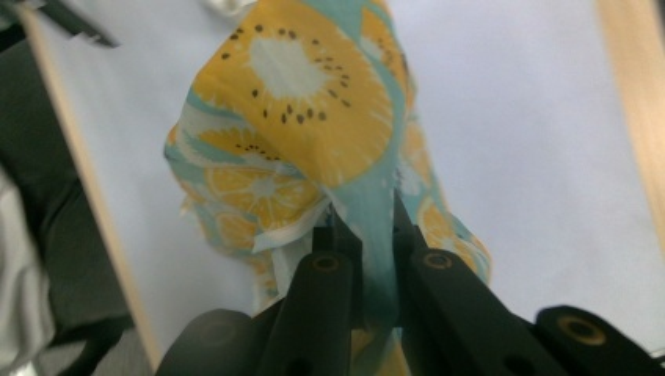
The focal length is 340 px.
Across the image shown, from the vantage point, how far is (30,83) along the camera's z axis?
0.438 metres

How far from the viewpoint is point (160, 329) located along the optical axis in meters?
0.339

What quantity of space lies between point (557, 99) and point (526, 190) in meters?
0.091

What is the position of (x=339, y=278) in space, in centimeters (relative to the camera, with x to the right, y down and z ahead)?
(0.2, 1.8, 6.8)

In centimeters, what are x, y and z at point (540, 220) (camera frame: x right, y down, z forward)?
(20.3, 3.2, 33.0)

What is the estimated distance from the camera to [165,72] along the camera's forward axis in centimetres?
32.0

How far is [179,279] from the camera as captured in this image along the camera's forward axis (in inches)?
13.15

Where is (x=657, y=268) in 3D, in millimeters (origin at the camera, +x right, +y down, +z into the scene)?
(321, 80, 334)

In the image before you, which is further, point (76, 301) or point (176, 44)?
point (76, 301)

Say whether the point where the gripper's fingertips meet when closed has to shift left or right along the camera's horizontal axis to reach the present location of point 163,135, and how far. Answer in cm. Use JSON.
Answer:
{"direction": "left", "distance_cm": 16.9}

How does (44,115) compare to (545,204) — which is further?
(44,115)

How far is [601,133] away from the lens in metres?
0.324

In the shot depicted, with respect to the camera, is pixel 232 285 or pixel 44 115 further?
pixel 44 115

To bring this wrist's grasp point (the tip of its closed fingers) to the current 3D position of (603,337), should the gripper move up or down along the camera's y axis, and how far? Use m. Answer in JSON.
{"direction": "down", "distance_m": 0.017}

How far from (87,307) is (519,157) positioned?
1.775 feet

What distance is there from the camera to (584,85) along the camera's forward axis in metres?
0.321

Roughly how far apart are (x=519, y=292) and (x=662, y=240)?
6.02 inches

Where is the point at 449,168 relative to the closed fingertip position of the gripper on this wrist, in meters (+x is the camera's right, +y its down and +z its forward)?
(0.104, -0.025, 0.214)

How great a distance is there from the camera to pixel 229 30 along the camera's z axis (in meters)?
0.315

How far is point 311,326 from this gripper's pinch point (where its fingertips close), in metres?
0.061

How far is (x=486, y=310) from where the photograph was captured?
5.7 centimetres

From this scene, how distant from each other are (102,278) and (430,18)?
492mm

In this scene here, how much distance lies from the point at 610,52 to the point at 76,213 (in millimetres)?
657

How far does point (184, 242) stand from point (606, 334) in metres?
0.336

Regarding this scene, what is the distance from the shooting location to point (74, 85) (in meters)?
0.327
